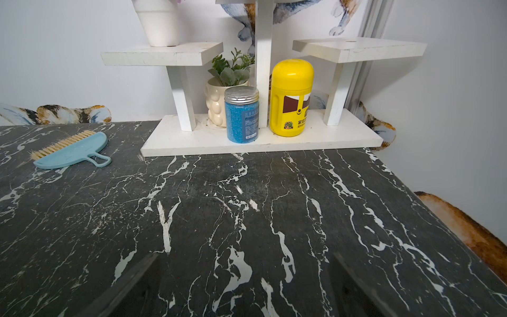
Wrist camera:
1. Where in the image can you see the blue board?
I'd need a view that shows the blue board, and this one doesn't.
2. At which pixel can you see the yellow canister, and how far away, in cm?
(291,99), 30.8 cm
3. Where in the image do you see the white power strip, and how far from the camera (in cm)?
I can't see the white power strip here.
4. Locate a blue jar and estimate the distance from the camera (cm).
(242,117), 31.3 cm
